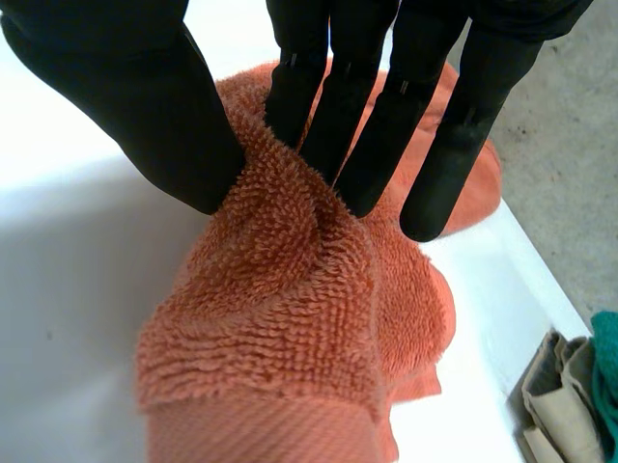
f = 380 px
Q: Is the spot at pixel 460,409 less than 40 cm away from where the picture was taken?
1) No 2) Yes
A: 2) Yes
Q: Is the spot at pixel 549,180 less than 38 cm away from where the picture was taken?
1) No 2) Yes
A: 1) No
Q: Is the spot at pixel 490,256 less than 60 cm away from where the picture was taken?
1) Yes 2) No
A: 1) Yes
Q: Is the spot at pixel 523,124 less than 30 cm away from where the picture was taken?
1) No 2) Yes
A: 1) No
